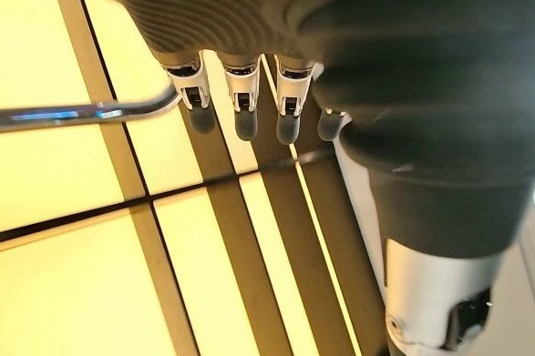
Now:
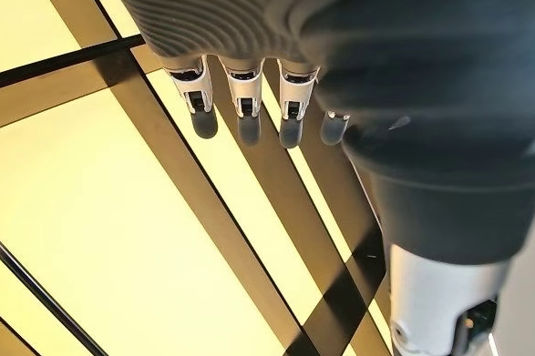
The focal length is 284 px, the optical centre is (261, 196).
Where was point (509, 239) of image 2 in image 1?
on the gripper
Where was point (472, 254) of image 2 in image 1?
on the gripper
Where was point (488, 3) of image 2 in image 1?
on the gripper
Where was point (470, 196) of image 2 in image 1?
on the gripper
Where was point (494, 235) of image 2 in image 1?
on the gripper
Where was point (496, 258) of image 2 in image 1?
on the gripper
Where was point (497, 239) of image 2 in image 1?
on the gripper
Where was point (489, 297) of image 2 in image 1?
on the gripper
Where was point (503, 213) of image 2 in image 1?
on the gripper
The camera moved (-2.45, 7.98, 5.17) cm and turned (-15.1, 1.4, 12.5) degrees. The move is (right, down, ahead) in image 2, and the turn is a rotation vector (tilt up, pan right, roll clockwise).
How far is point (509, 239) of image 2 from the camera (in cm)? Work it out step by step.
Match in image 1: it moves with the camera, so can't triangulate
Depth ~ 6.1 cm
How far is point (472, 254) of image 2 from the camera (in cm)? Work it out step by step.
Match in image 1: it moves with the camera, so can't triangulate
Depth ~ 7.2 cm
